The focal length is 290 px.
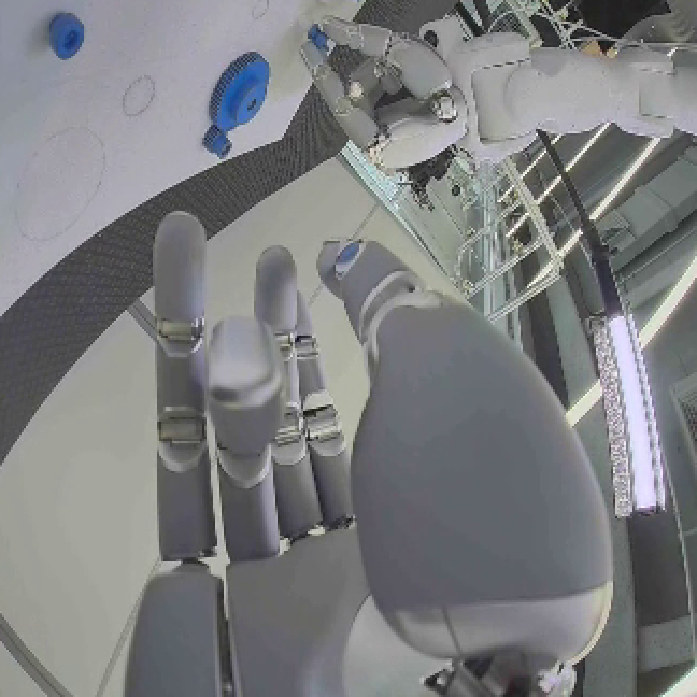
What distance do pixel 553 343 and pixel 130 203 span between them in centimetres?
258.1

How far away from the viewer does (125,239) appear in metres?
0.217

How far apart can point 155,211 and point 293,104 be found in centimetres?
19.9

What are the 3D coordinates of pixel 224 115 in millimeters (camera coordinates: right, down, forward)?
(-107, -157, 205)

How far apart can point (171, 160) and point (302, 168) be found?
17.35 inches

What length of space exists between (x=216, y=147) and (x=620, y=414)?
2.389 ft

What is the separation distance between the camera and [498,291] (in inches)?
91.84

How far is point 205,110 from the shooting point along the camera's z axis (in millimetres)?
197

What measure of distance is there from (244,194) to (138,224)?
21.9 cm

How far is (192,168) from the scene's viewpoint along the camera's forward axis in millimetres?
242

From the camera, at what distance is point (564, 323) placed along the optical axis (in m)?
1.995

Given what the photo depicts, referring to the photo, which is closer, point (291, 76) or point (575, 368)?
point (291, 76)

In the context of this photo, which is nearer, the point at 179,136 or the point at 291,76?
the point at 179,136

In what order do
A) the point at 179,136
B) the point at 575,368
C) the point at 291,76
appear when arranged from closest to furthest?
the point at 179,136 → the point at 291,76 → the point at 575,368

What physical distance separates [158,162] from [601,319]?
779 millimetres

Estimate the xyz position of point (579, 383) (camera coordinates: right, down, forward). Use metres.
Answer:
(1.709, 0.208, 1.713)

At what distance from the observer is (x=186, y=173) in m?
0.236

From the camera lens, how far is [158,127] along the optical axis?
16.4 cm

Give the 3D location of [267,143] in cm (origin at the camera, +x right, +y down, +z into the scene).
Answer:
(-11.1, -21.9, 34.6)

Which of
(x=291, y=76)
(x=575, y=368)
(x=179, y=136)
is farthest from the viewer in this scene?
(x=575, y=368)

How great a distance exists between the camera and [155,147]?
0.177 m

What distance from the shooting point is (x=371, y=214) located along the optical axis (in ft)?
3.549
